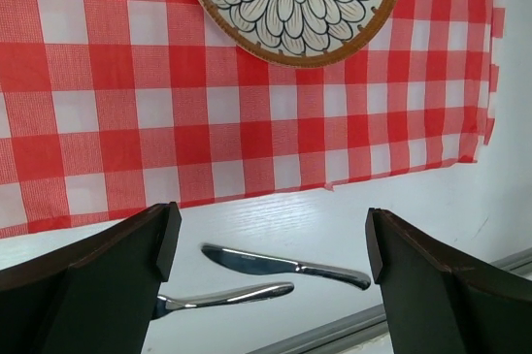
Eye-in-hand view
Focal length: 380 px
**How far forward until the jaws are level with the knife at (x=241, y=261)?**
Around 92 millimetres to go.

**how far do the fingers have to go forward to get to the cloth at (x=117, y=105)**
Around 143 millimetres to go.

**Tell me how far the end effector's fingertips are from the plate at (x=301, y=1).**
Roughly 249 millimetres.

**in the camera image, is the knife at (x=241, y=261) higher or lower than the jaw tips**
The knife at (x=241, y=261) is lower in the camera image.

